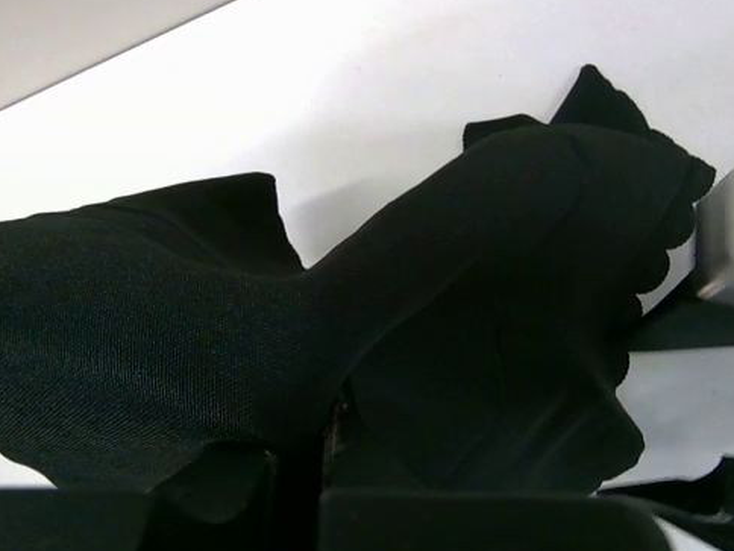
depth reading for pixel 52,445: 11.3 cm
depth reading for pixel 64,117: 53.0 cm
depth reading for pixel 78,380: 10.8 cm
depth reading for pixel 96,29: 49.1 cm
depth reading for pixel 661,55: 46.1 cm
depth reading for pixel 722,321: 31.5 cm
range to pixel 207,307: 11.4 cm
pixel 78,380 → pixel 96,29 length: 47.4 cm
